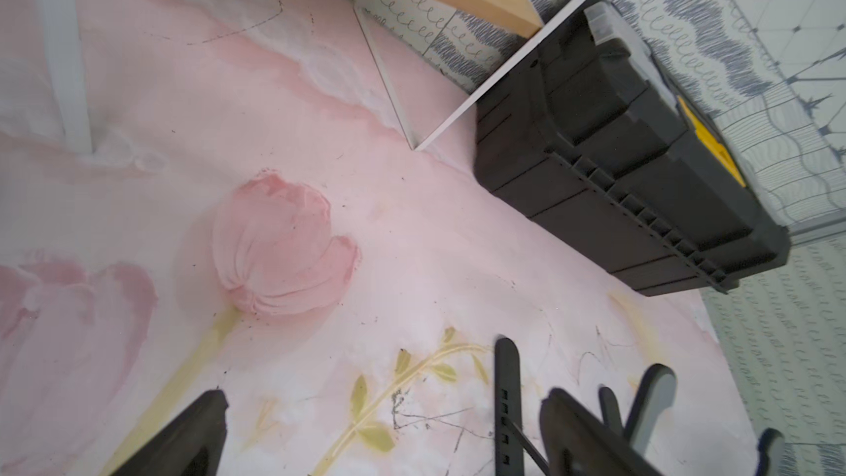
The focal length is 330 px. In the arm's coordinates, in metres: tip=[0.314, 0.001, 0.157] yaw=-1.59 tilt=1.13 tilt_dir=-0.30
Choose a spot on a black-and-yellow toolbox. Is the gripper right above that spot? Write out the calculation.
Black-and-yellow toolbox: at (602, 152)
Where the gripper would land: (264, 432)
Error right in the image ~ 0.262 m
Error up in the image ~ 0.230 m
Image right, in the arm's axes = (cos(yaw), sin(yaw)) = (cos(-1.59), sin(-1.59)) = (-0.019, -1.000)
Image up, in the arm's axes = (-sin(yaw), cos(yaw)) = (1.000, -0.019)
Move = error right * image right + error up * image up = 0.262 * (-0.019, -1.000) + 0.230 * (1.000, -0.019) = (0.225, -0.266) m
Target = tip + move = (0.314, 0.001) + (0.225, -0.266) = (0.539, -0.265) m
Distance to move = sqrt(0.225**2 + (-0.266)**2) = 0.348 m
Lined up (within 0.02 m)? 0.348 >= 0.02, so no
